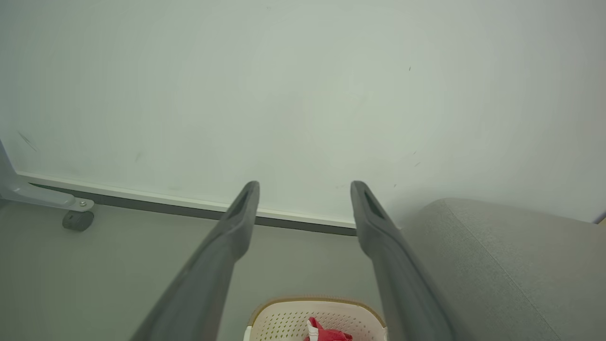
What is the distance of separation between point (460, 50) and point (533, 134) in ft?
1.384

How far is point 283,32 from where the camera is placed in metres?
0.468

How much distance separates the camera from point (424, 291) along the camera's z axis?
6.1 cm

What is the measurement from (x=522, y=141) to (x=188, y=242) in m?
1.077

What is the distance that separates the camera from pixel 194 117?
1.772 feet

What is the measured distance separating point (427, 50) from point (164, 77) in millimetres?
601

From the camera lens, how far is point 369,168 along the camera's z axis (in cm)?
69.1

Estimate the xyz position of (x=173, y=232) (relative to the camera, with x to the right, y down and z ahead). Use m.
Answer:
(-0.380, 0.145, 0.645)

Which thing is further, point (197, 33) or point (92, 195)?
point (92, 195)

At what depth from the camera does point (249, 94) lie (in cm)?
52.8

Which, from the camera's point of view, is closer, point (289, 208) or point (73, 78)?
point (73, 78)

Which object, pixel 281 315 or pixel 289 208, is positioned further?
pixel 289 208

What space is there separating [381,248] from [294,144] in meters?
0.554

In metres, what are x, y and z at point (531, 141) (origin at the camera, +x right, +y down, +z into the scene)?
(0.738, -0.133, 0.703)

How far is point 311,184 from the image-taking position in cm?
69.8

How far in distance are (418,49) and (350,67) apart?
0.165 meters

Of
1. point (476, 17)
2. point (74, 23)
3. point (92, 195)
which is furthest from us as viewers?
point (92, 195)

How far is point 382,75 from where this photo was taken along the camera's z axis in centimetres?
54.2

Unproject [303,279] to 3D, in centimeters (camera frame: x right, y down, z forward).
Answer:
(-0.4, 28.3, 65.9)

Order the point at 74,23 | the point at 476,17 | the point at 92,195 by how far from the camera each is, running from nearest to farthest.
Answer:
the point at 74,23, the point at 476,17, the point at 92,195

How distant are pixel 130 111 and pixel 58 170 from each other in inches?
11.27

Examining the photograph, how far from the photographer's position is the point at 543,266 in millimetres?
451

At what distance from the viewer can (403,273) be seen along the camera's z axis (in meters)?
0.067
